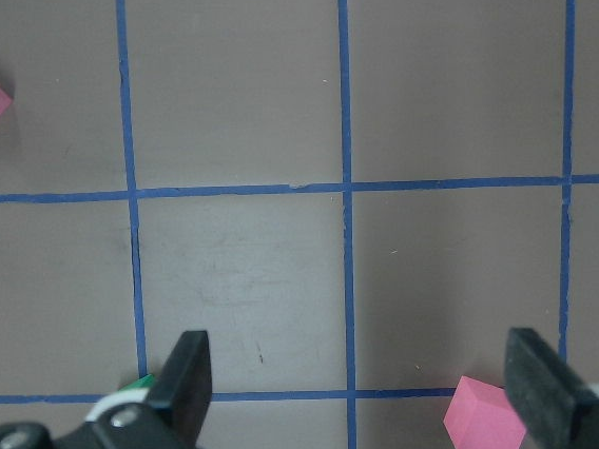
**Question:** How far into the scene is the table at (450, 96), counting from the camera? Give it in m. Round it. Leave out the unit.
**Answer:** 0.52

**Question:** In this picture, how far from the camera is the spot at (249, 113)? Give it in m. Round it. Leave out the unit.
**Answer:** 0.54

**Question:** depth of the spot at (296, 369)
Give it in m. Round it. Leave out the unit.
**Answer:** 0.56

**Question:** Quick one: depth of the spot at (390, 88)? Give it in m. Round it. Leave out the unit.
**Answer:** 0.52

**Question:** How far away from the viewer does the spot at (124, 86) sit? Give it in m. Round it. Leave out the unit.
**Answer:** 0.54

**Question:** What is the distance between the camera and the spot at (287, 94)? Give it in m. Round it. Leave out the unit.
**Answer:** 0.53

